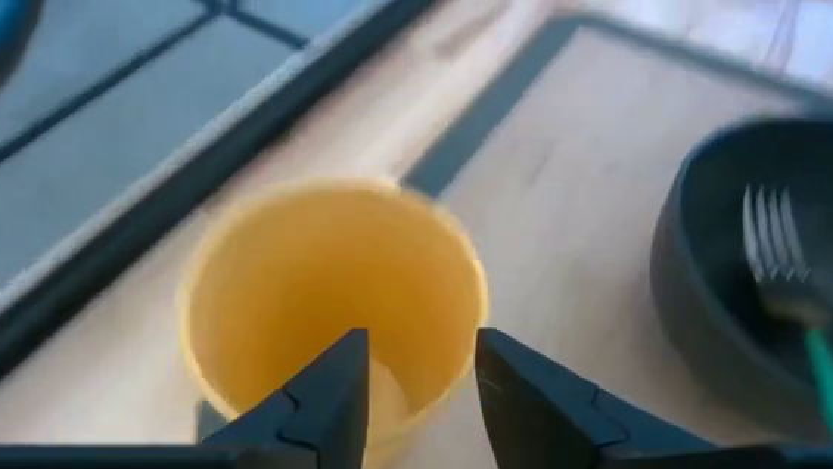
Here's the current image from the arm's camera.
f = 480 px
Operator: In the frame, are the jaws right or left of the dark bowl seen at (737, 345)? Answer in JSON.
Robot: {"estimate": "left"}
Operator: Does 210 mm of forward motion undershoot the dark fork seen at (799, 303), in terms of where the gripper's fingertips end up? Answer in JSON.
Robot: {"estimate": false}
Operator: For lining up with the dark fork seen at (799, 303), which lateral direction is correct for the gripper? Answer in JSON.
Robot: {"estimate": "right"}
